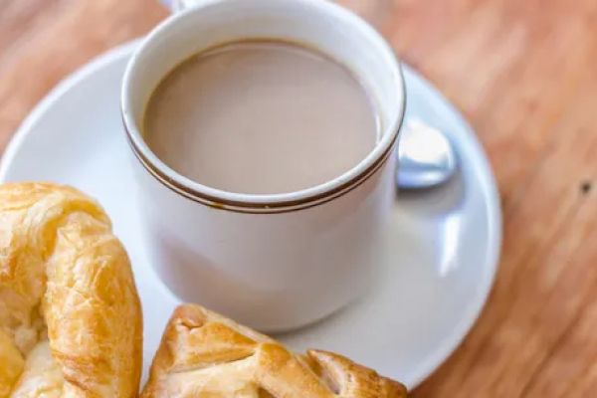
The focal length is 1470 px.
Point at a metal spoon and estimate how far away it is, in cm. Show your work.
Location: (424, 156)
Opposite edges: (420, 120), (427, 187)
Apparent span = sqrt((427 - 420)^2 + (187 - 120)^2) = 67 px
Real span: about 2.2 cm
Distance from the camera = focal length * real span / apparent span = 1470 * 2.2 / 67 = 48.3 cm
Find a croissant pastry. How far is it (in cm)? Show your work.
Location: (251, 364)
Opposite edges: (157, 352), (404, 388)
Apparent span = sqrt((404 - 157)^2 + (388 - 352)^2) = 250 px
Real span: about 6.8 cm
Distance from the camera = focal length * real span / apparent span = 1470 * 6.8 / 250 = 40.0 cm
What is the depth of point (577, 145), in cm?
49.6
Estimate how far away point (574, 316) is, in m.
0.462
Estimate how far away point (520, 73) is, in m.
0.512
